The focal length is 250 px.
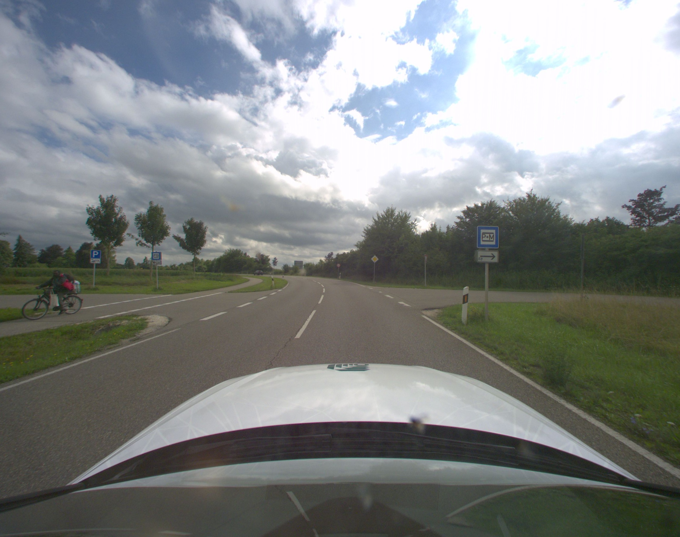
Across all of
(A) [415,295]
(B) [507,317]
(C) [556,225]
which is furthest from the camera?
(C) [556,225]

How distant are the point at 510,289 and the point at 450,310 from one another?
517 inches

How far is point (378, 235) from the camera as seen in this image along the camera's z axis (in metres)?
32.9

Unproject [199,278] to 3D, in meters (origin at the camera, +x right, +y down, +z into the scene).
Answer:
(-17.33, 1.35, 30.31)

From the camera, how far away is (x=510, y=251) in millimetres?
22389

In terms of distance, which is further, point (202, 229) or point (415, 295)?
point (202, 229)

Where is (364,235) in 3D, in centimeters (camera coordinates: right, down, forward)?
(260, -402, 3324)

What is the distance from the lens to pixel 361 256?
1511 inches

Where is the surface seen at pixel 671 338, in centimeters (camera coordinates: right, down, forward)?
(617, 133, 481)

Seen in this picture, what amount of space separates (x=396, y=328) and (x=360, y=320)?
57.1 inches

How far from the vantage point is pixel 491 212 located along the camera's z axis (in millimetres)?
24156

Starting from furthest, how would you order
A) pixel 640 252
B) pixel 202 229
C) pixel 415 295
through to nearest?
pixel 202 229 > pixel 640 252 > pixel 415 295

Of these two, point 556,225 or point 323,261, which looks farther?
point 323,261

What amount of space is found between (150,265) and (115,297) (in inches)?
304

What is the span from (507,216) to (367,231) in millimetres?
15738

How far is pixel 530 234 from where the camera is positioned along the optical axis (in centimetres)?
2061

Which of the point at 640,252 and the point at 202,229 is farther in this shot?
the point at 202,229

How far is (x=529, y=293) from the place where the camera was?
52.8 ft

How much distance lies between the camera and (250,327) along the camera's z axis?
22.5ft

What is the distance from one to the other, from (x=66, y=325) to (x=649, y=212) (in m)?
38.5

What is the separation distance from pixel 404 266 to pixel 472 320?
2204cm

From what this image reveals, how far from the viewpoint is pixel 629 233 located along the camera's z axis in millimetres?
18938

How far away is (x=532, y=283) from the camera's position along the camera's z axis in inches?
778
